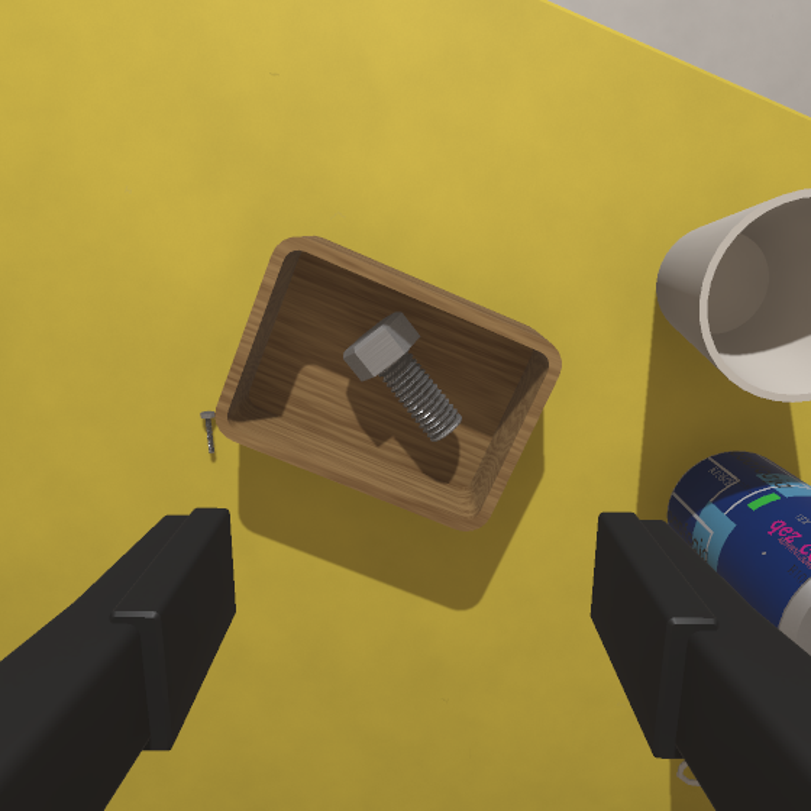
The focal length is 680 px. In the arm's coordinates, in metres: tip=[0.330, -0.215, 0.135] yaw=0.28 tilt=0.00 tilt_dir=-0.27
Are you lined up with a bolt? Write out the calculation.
Bolt: at (403, 374)
Going straight down, the gripper lands at: (413, 341)
Error right in the image ~ -0.004 m
Error up in the image ~ -0.011 m
Image right, in the arm's axes = (cos(yaw), sin(yaw)) = (cos(0.28), sin(0.28)) = (0.961, 0.276)
Image up, in the arm's axes = (-sin(yaw), cos(yaw)) = (-0.276, 0.961)
Move = error right * image right + error up * image up = -0.004 * (0.961, 0.276) + (-0.011) * (-0.276, 0.961) = (-0.001, -0.012) m
New position = tip + move = (0.330, -0.215) + (-0.001, -0.012) = (0.329, -0.227) m
Length of the move = sqrt((-0.001)**2 + (-0.012)**2) = 0.012 m
Lined up (within 0.02 m)? 0.012 < 0.02, so yes
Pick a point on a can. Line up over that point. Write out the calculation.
Can: at (752, 533)
Going straight down, the gripper lands at: (413, 341)
Error right in the image ~ 0.142 m
Error up in the image ~ -0.067 m
Image right, in the arm's axes = (cos(yaw), sin(yaw)) = (cos(0.28), sin(0.28)) = (0.961, 0.276)
Image up, in the arm's axes = (-sin(yaw), cos(yaw)) = (-0.276, 0.961)
Move = error right * image right + error up * image up = 0.142 * (0.961, 0.276) + (-0.067) * (-0.276, 0.961) = (0.155, -0.025) m
New position = tip + move = (0.330, -0.215) + (0.155, -0.025) = (0.485, -0.240) m
Length of the move = sqrt(0.155**2 + (-0.025)**2) = 0.157 m
Lined up to begin with (within 0.02 m)? 0.157 >= 0.02, so no
